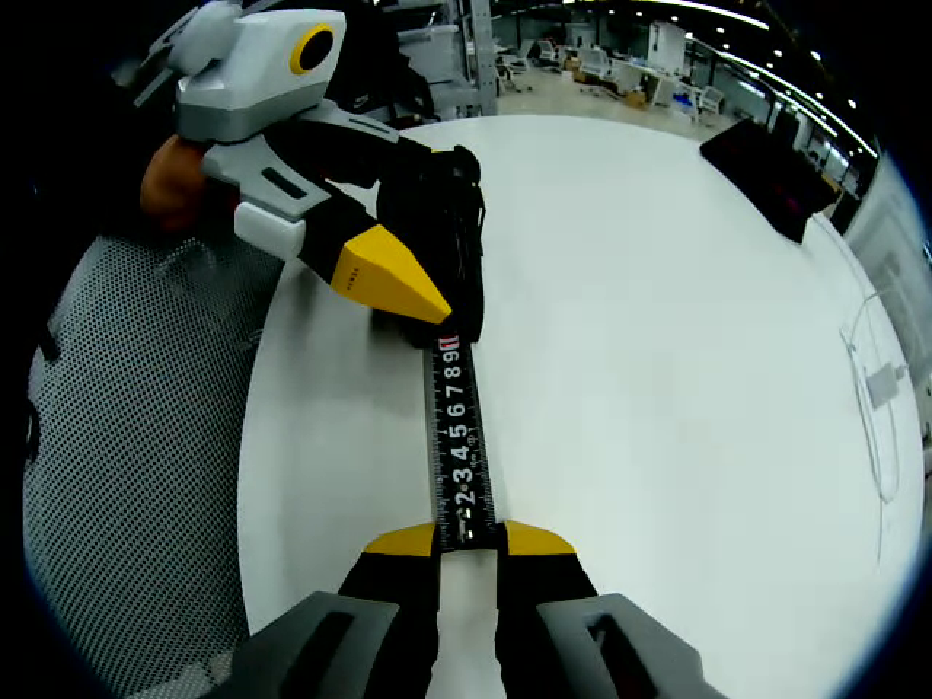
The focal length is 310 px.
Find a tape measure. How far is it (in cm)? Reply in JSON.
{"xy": [463, 503], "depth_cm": 10.9}
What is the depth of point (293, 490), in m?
0.137
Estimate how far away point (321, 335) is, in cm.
18.0
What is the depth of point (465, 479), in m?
0.113
